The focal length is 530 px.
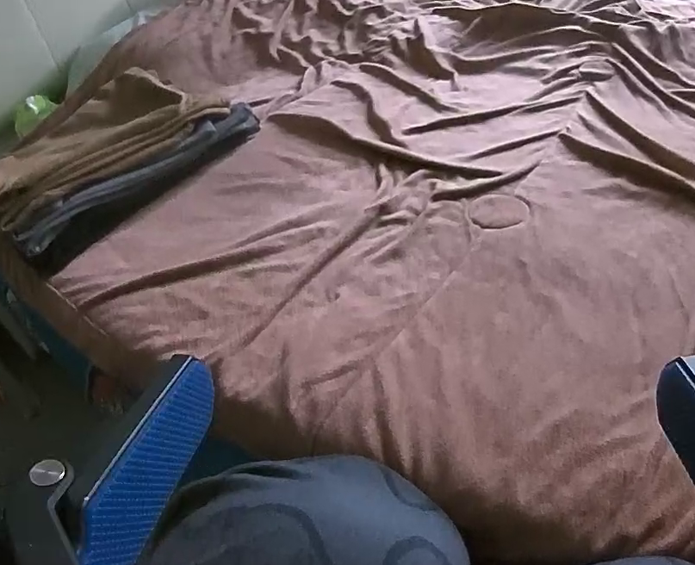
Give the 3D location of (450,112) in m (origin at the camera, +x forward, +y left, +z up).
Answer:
(0.537, -0.103, 0.173)

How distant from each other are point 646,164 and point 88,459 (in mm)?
427

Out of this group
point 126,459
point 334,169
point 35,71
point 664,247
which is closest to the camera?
point 126,459

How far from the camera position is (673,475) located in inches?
8.58

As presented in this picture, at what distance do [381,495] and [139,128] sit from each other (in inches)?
16.96

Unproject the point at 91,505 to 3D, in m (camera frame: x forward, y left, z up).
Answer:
(0.075, 0.041, -0.036)

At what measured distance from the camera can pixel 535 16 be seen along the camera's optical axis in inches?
25.21

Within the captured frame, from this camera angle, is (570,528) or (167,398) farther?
(570,528)

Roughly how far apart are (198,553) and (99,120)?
0.585 metres

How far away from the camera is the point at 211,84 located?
0.736 meters

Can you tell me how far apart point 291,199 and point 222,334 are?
15.2 cm

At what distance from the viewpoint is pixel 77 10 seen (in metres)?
1.035

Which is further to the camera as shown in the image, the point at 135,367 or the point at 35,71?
the point at 35,71

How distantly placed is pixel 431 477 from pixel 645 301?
6.63 inches

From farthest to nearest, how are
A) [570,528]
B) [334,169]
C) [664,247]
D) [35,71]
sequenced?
[35,71]
[334,169]
[664,247]
[570,528]

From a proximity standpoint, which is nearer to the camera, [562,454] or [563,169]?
[562,454]

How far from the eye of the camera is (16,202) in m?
0.423

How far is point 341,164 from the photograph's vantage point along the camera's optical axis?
1.625 ft

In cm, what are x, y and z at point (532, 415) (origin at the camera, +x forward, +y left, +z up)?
(27.0, -9.3, -7.1)

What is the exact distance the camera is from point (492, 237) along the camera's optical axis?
37.9 cm

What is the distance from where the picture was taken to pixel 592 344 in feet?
0.960

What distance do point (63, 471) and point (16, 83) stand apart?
1243 millimetres

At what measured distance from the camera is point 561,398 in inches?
10.75
